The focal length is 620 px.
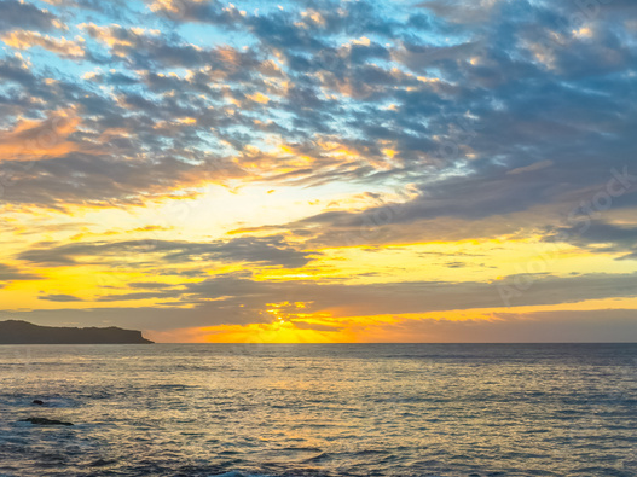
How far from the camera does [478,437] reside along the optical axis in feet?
101

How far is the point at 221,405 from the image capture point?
4637 centimetres

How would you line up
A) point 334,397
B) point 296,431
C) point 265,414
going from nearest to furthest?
point 296,431 → point 265,414 → point 334,397

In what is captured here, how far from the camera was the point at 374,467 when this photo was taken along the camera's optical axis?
77.6 feet

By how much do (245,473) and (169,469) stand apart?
3.53 metres

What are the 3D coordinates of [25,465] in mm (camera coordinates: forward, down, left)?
(23242, 9036, 11548)

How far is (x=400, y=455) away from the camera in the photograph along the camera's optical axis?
85.4 ft

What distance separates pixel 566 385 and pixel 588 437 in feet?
107

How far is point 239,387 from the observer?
211ft

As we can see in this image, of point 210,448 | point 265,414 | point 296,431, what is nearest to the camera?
point 210,448

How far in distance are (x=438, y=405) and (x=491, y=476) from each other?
22830 millimetres

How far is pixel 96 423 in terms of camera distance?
36242 mm

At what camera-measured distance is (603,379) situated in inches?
2677

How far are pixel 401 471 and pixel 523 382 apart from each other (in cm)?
4690

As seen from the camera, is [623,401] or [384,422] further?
[623,401]

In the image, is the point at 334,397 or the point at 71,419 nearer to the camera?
the point at 71,419

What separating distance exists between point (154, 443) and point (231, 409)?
14677mm

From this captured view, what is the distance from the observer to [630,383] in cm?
6324

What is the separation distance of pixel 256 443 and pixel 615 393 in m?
36.8

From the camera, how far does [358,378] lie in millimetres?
76690

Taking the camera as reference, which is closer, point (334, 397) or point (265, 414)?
point (265, 414)

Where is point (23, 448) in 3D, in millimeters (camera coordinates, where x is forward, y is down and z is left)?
(26856, 9659, 13436)

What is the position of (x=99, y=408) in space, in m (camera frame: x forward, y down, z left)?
(44.23, 12.77, 16.24)
